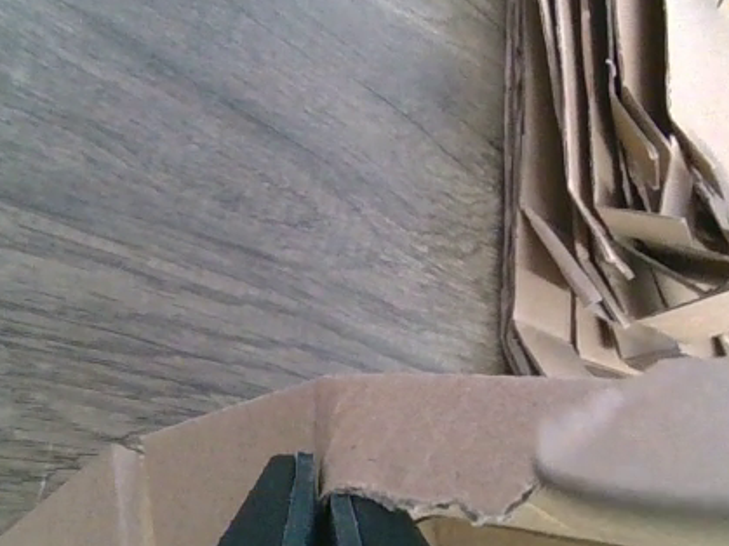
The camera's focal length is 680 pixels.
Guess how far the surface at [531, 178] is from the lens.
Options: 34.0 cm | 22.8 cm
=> 34.0 cm
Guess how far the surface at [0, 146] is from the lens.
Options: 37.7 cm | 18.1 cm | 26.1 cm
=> 18.1 cm
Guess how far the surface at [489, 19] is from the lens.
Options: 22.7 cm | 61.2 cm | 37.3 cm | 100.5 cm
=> 37.3 cm
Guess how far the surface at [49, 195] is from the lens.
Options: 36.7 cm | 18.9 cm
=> 18.9 cm
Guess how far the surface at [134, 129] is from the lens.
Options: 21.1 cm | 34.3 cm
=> 21.1 cm
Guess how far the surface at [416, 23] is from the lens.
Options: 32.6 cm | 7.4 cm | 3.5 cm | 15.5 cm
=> 32.6 cm
